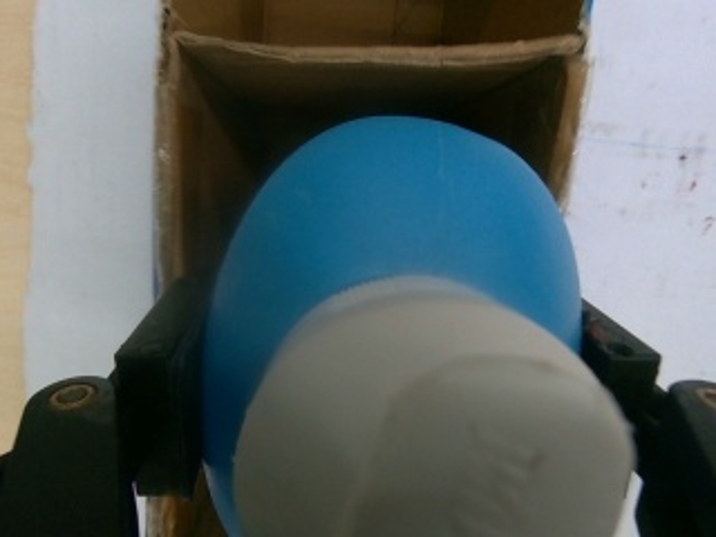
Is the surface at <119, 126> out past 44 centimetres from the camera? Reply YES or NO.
NO.
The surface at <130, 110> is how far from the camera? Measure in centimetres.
It's 27.0 centimetres away.
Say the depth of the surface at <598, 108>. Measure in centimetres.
Looks like 28.3 centimetres.
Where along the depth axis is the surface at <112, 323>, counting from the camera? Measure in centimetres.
I'd estimate 29.2 centimetres.
